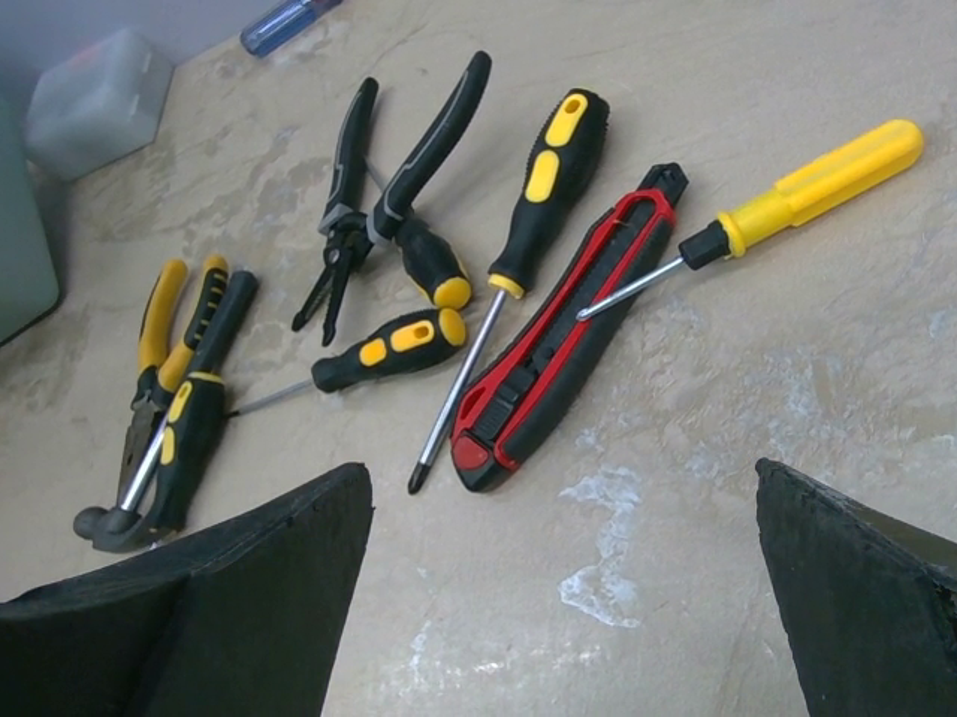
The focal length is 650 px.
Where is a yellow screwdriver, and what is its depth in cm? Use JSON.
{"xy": [884, 150], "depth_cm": 24.1}
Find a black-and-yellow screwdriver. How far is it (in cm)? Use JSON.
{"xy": [567, 150], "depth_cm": 28.8}
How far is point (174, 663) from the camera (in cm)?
7.3
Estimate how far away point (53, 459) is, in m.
0.407
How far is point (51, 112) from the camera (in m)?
0.496
